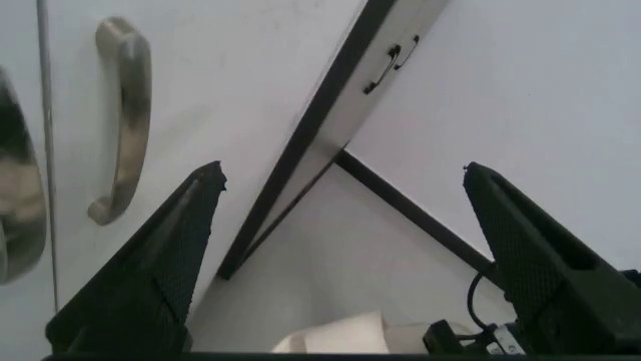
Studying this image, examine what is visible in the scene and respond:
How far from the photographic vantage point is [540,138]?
2.885ft

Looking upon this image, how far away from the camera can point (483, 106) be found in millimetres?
904

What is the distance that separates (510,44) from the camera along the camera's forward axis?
0.815 metres
